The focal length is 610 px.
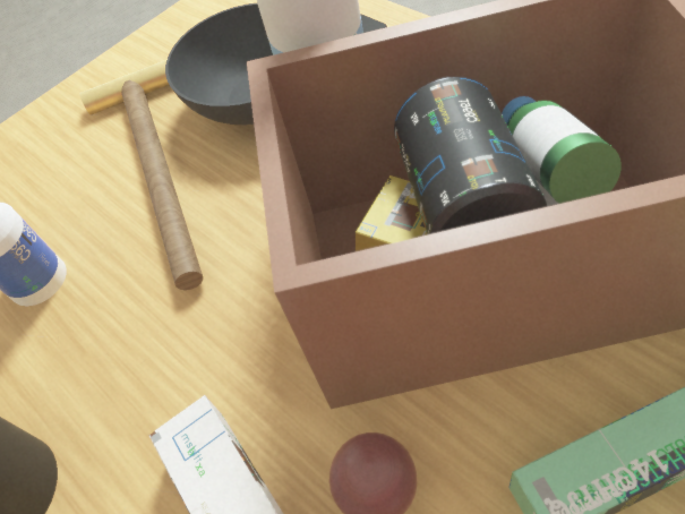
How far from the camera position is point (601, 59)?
473 mm

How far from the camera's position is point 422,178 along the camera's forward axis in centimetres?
38.2

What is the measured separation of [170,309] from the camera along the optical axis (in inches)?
20.97

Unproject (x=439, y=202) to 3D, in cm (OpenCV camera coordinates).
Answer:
(5.8, -3.3, 36.2)

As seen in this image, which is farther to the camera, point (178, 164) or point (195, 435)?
point (178, 164)

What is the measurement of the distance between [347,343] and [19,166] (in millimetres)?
489

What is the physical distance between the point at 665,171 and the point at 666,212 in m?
0.161

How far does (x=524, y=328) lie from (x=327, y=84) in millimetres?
223

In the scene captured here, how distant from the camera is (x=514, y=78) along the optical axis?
47.4 cm

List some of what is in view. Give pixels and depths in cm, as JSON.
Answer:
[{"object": "bottle", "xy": [1, 246], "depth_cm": 49.9}, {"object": "box", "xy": [658, 445], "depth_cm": 37.1}, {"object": "can", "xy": [462, 156], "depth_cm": 36.4}]

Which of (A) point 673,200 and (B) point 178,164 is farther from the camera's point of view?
(B) point 178,164

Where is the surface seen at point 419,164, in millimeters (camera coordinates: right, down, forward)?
(49, -59, 388)

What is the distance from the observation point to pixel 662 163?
460mm

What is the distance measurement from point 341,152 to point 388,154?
0.042 m

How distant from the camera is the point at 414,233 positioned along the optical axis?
421mm

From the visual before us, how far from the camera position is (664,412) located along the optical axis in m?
0.381

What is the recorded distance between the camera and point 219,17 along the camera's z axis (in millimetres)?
673
